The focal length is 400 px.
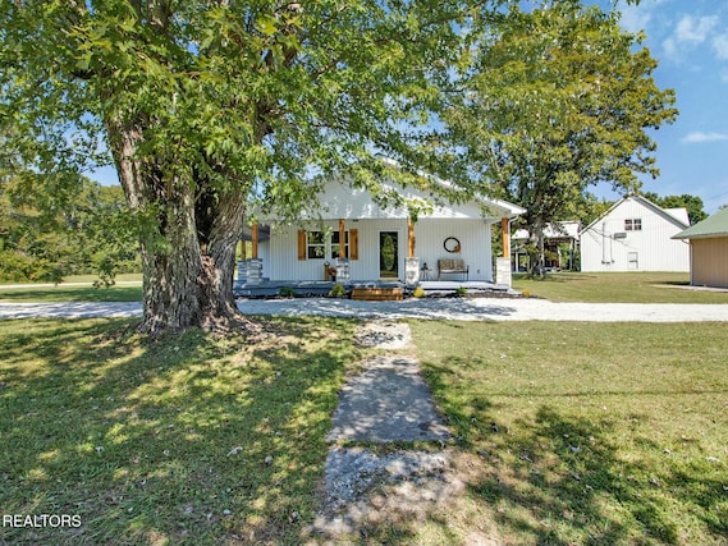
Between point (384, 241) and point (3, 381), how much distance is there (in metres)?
15.0

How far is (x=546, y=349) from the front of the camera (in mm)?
6209

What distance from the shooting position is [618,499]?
2.42 metres

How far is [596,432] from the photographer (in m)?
3.32

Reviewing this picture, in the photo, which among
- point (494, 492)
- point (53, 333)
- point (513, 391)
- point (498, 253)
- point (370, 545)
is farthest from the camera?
point (498, 253)

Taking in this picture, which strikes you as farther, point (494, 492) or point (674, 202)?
point (674, 202)

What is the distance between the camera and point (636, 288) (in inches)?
646

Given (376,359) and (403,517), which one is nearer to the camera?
(403,517)

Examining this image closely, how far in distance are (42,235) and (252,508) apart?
5.23 metres

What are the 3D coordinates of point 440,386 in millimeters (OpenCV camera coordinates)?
(885, 1305, 4532)

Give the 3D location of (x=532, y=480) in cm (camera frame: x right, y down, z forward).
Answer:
(114, 139, 264)

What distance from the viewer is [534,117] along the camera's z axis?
6496 mm

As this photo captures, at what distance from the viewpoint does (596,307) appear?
10.9 m

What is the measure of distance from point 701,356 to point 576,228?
37.0m

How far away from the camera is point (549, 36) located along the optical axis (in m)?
6.17

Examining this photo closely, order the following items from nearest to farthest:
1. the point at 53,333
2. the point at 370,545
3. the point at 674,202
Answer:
the point at 370,545 < the point at 53,333 < the point at 674,202

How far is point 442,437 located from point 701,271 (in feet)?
66.6

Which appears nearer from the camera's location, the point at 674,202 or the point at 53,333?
the point at 53,333

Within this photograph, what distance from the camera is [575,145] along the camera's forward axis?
20.7 metres

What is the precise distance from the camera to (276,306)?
38.8 ft

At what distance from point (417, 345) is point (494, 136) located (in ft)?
12.9

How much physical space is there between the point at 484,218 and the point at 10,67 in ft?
46.9

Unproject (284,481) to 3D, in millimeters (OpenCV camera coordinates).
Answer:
(-525, 1387, 2659)
